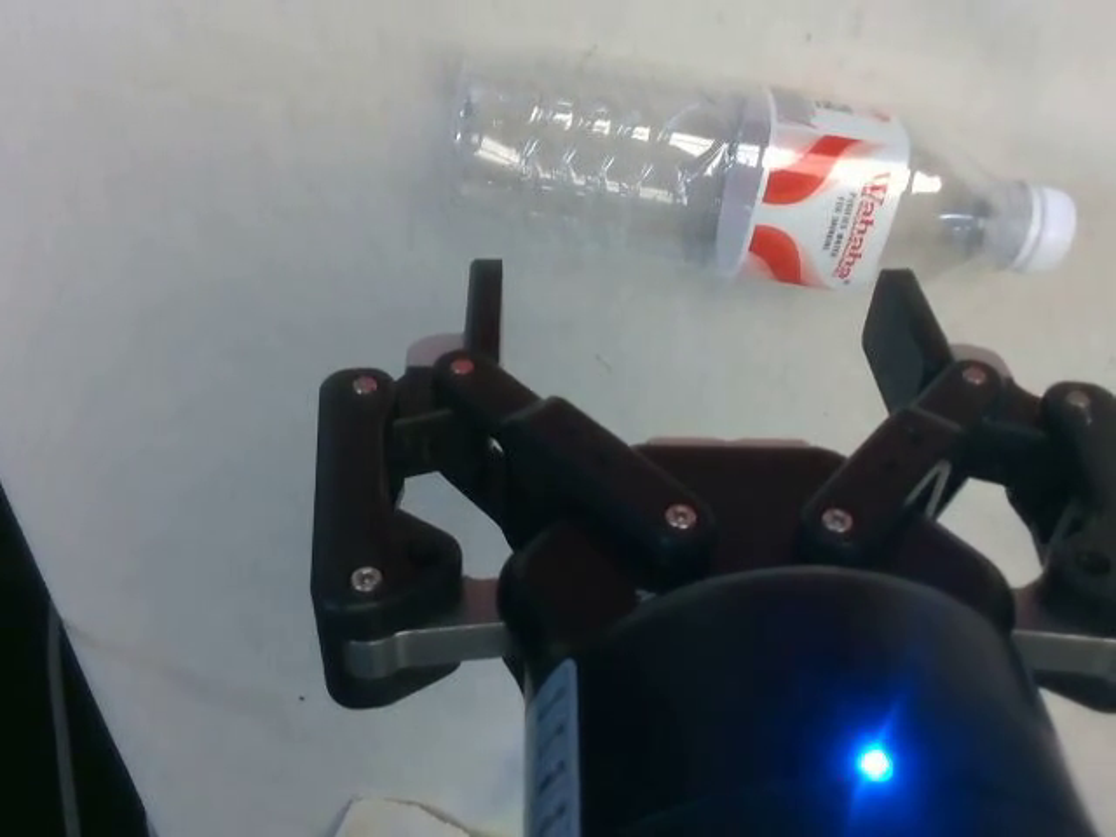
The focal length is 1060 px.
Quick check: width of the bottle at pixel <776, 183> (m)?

Best guess: 0.065m.

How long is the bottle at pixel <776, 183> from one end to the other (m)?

Somewhere around 0.223m.

